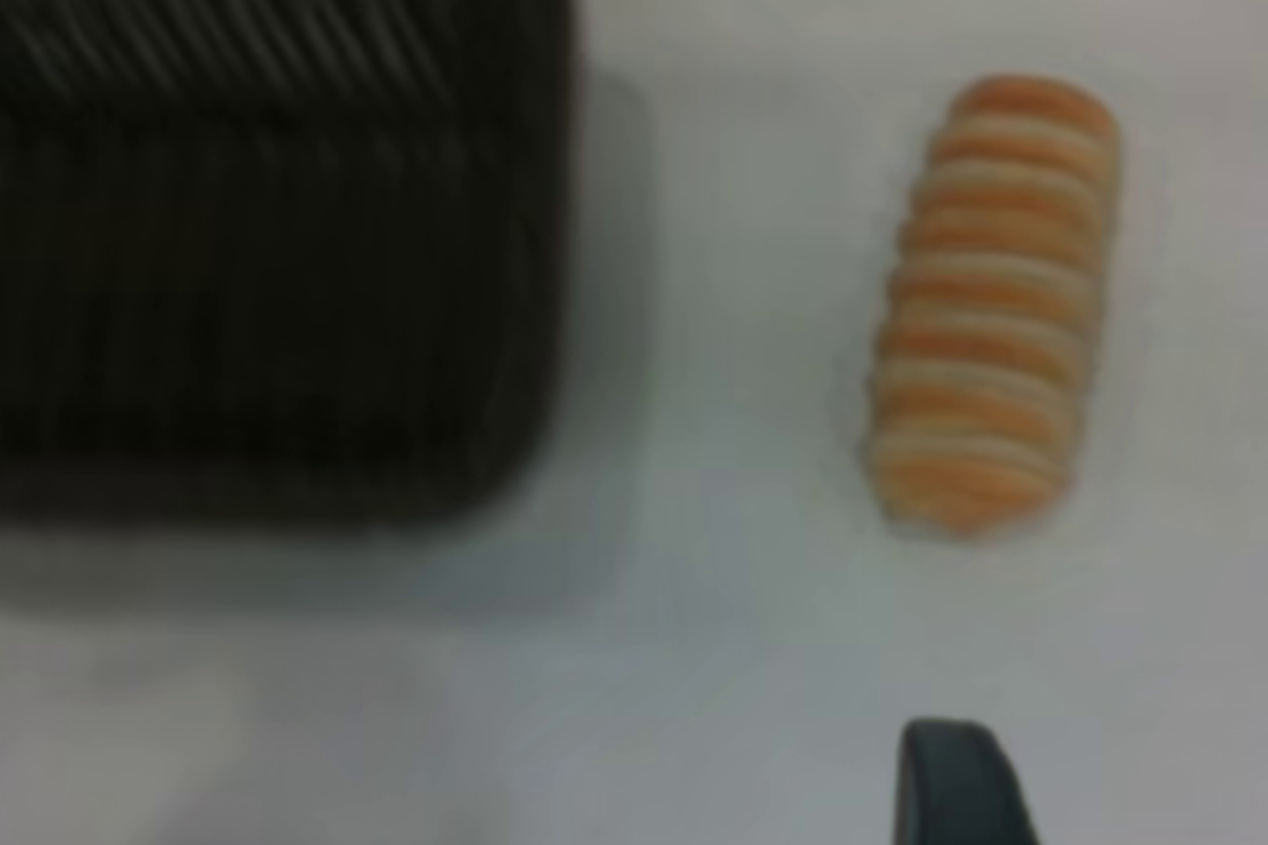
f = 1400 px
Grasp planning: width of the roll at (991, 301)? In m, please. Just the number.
0.06

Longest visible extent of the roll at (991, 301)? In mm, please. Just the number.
146

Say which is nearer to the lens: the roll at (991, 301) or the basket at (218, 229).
roll

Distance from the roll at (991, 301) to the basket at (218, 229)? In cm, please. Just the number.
27

